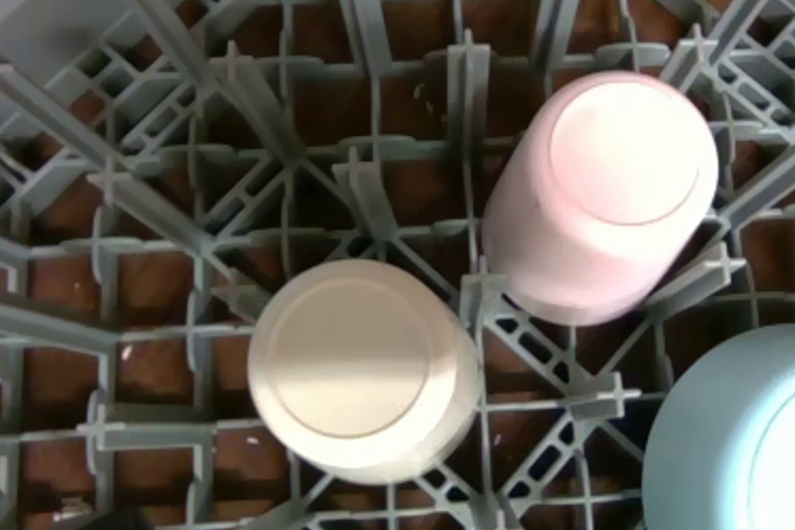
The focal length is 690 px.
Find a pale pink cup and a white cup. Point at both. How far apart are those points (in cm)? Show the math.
Pale pink cup: pixel (606, 188), depth ≈ 20.1 cm
White cup: pixel (363, 373), depth ≈ 18.8 cm
Gap in the image plane ≈ 8.6 cm
Depth gap = 20.1 − 18.8 = 1.3 cm
Distance = √(gap in the image plane² + depth gap²) = √(8.6² + 1.3²) = 8.7 cm
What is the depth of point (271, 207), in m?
0.297
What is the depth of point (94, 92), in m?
0.299
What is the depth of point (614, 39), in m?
0.319
